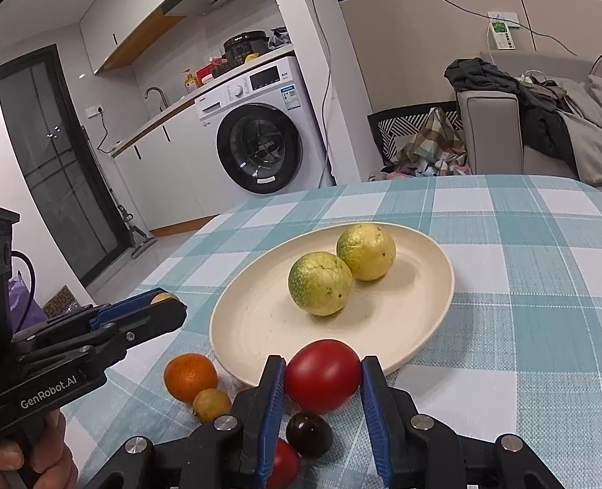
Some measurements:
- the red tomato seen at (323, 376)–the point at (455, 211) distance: 31.4 cm.
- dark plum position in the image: (309, 435)
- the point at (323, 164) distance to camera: 154.3 cm.
